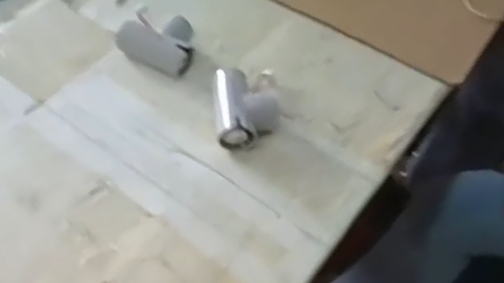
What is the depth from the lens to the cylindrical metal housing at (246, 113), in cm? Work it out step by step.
Opposite edges: (234, 68), (234, 148)
Actual size parallel to the image plane ≈ 7.4 cm
Size in pixels = 148 - 68 = 80 px
Focal length ≈ 570 px
Depth = focal length × actual size / size in pixels = 570 × 7.4 / 80 = 52.7 cm
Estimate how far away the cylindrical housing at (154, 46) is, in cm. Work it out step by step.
Opposite edges: (115, 36), (192, 36)
Actual size parallel to the image plane ≈ 7.8 cm
Size in pixels = 192 - 115 = 77 px
Depth = focal length × actual size / size in pixels = 570 × 7.8 / 77 = 57.7 cm
